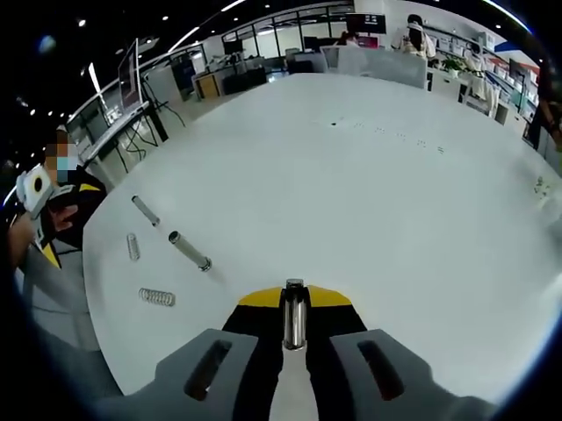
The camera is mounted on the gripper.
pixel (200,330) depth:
13.3 cm.
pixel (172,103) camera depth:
400.2 cm.
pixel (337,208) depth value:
20.1 cm.
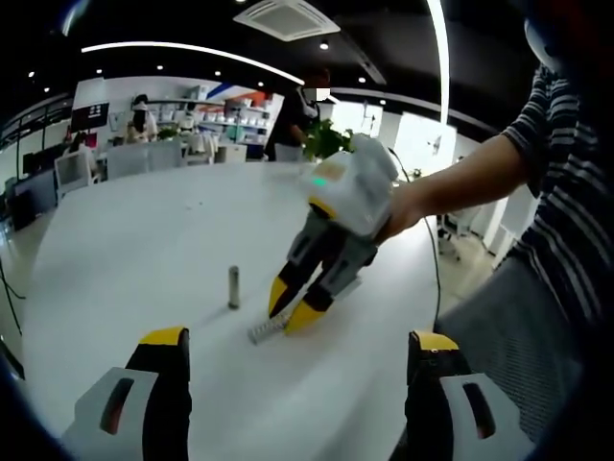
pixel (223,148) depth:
265.0 cm.
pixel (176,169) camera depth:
86.2 cm.
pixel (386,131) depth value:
446.8 cm.
